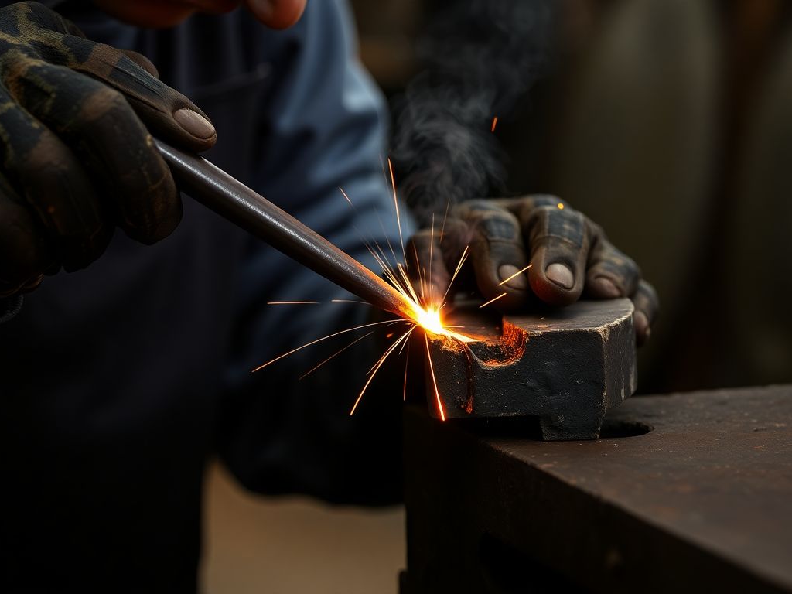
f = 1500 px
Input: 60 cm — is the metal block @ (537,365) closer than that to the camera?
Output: no
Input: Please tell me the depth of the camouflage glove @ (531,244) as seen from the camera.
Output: approx. 95.0 cm
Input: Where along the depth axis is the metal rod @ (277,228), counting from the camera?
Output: approx. 86.7 cm
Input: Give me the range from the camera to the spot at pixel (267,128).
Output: approx. 133.0 cm
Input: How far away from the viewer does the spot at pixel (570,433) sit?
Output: approx. 88.0 cm
